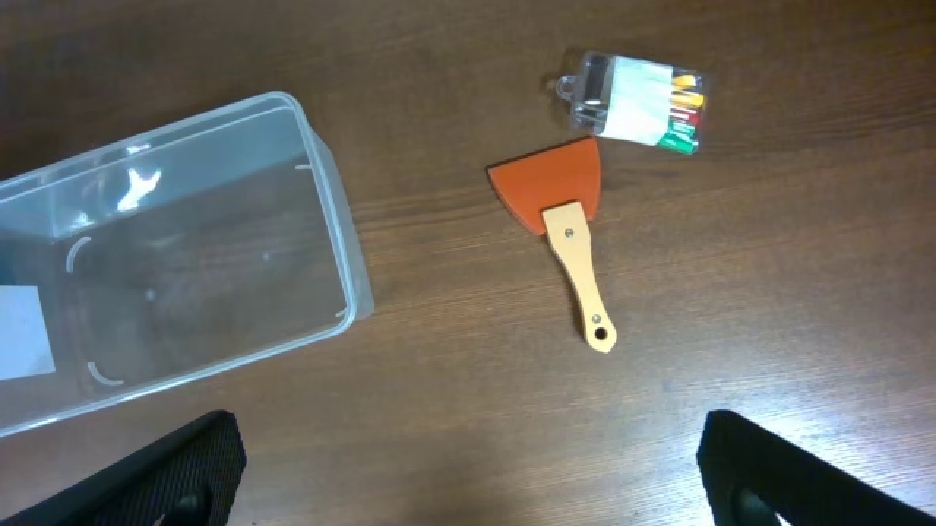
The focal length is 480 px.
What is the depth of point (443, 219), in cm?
43.2
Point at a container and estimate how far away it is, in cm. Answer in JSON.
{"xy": [180, 246], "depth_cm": 44.8}
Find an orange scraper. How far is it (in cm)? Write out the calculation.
Location: (547, 183)
Edge pixels: (540, 153), (600, 351)
Size in the image = √((600 − 540)² + (351 − 153)²) = 207 px
True size ≈ 18.0 cm
Distance from the camera = focal length × true size ÷ size in the image = 480 × 18.0 ÷ 207 = 41.7 cm
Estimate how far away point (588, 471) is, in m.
0.402
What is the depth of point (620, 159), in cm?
42.5
